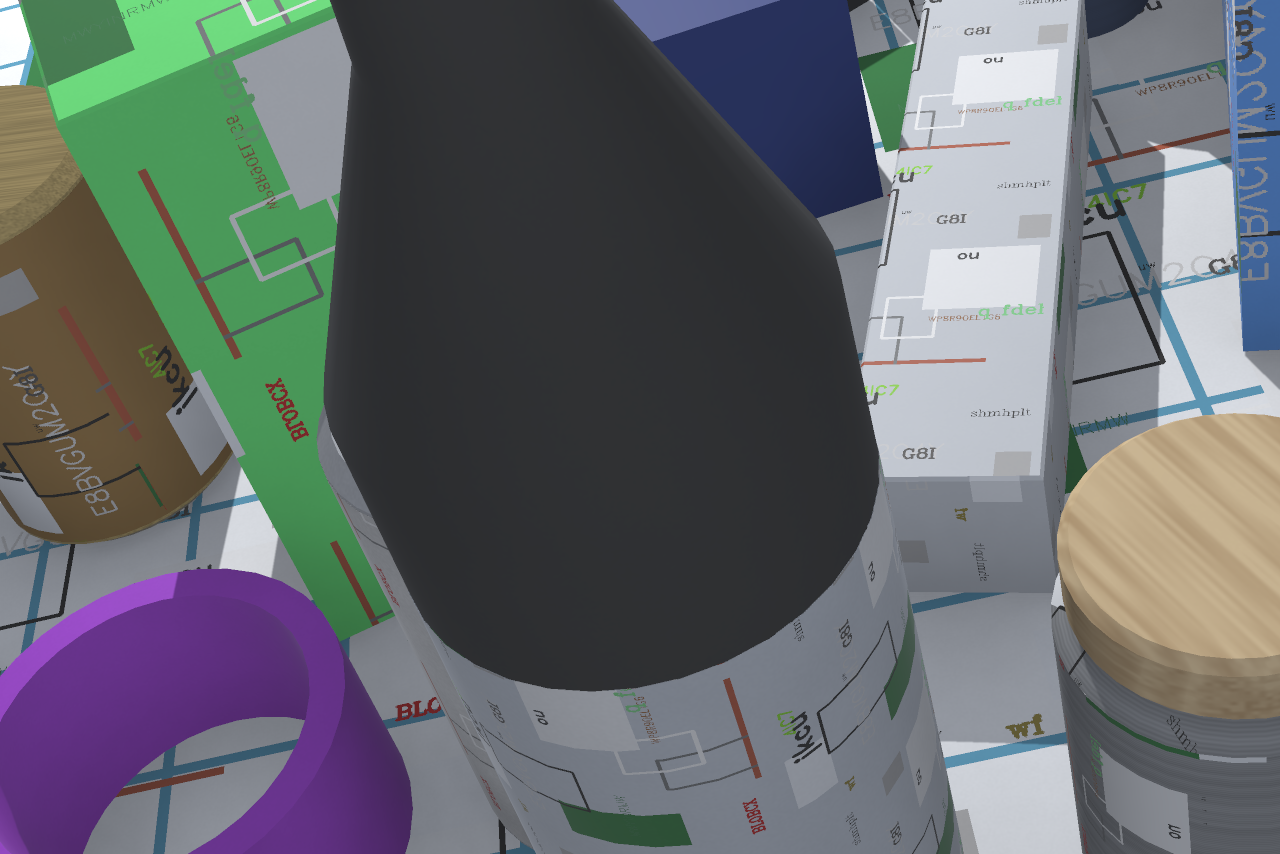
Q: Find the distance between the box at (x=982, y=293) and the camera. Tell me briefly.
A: About 0.477 metres.
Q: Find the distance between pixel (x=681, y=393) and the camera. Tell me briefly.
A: About 0.248 metres.
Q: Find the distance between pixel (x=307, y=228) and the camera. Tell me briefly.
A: About 0.423 metres.
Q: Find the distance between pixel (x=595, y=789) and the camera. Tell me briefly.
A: About 0.296 metres.
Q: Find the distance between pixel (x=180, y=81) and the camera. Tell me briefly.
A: About 0.391 metres.
